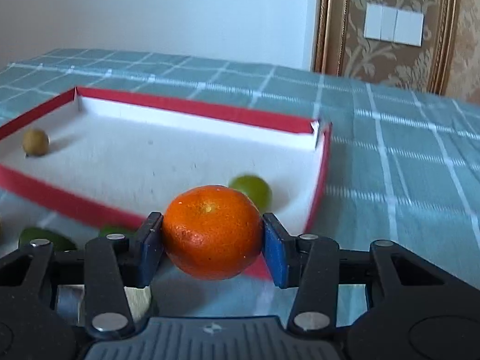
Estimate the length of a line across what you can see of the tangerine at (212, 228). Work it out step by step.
True size ≈ 3.6 cm
Edge pixels: (212, 185), (212, 280)
Apparent size = 280 - 185 = 95 px
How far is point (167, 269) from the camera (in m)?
0.22
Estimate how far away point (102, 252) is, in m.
0.08
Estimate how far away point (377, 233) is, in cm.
24.8
